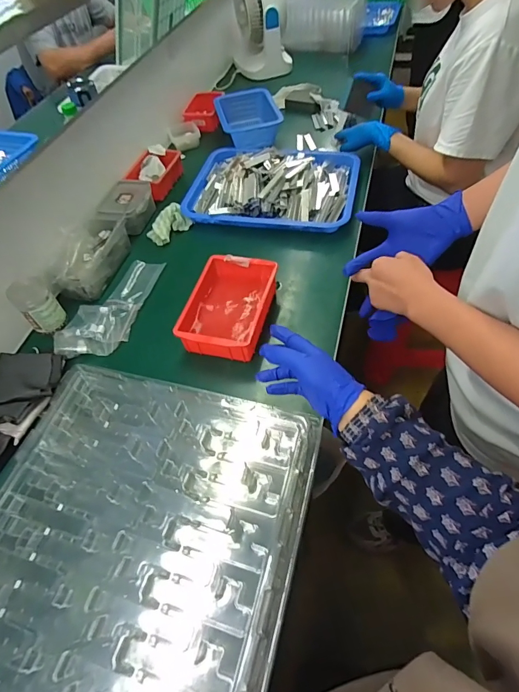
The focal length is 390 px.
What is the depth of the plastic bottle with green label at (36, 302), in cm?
71.2
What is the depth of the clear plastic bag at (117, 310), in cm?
76.1
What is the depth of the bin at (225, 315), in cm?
69.8
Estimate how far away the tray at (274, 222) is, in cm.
91.9
